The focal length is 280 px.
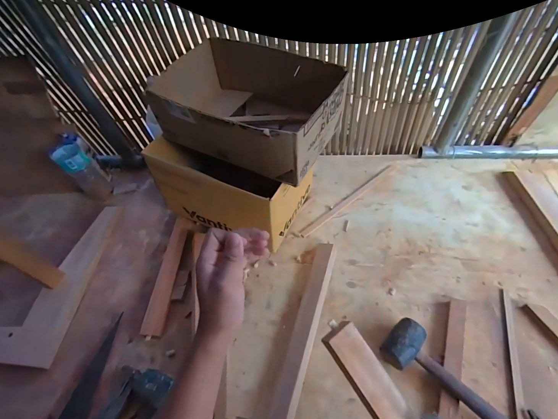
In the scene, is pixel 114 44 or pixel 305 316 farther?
pixel 114 44

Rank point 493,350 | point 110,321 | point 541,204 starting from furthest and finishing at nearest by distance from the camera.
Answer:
1. point 541,204
2. point 110,321
3. point 493,350

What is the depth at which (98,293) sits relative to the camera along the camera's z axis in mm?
725

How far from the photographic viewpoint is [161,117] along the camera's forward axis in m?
0.653

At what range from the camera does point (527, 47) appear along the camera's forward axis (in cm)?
69.1

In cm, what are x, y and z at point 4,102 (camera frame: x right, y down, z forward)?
(-85.5, -33.3, 85.8)

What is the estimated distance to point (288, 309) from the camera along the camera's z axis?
2.187ft

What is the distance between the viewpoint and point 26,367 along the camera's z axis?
0.617 m

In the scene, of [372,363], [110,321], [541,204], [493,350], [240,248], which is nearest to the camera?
[240,248]

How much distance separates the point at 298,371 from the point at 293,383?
0.075 ft

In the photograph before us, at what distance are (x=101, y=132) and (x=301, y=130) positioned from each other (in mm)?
828

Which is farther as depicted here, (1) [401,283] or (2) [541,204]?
(2) [541,204]

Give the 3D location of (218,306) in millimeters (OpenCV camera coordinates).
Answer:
(-68, 109, 310)

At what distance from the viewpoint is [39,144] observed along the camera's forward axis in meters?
0.963

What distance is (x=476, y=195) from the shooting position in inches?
32.11

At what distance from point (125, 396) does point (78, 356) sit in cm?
17.2

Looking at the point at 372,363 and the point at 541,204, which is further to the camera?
the point at 541,204

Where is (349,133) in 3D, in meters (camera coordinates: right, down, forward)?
(0.254, -0.273, 0.995)

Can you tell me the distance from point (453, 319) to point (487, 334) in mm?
75

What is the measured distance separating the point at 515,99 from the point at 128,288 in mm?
1187

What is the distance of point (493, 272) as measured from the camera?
2.231ft

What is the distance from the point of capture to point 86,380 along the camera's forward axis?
60.2 cm

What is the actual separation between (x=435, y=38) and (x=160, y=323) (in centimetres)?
99.8
